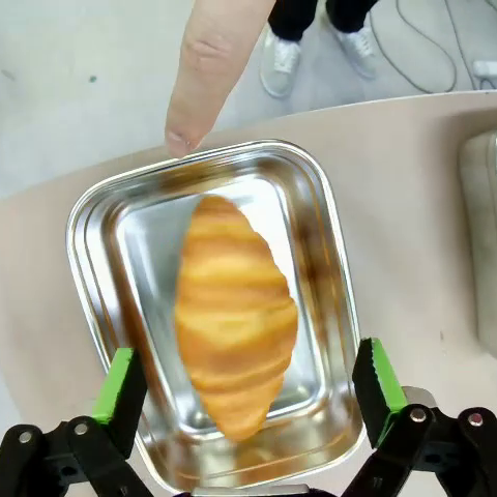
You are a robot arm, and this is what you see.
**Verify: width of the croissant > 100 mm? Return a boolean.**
false

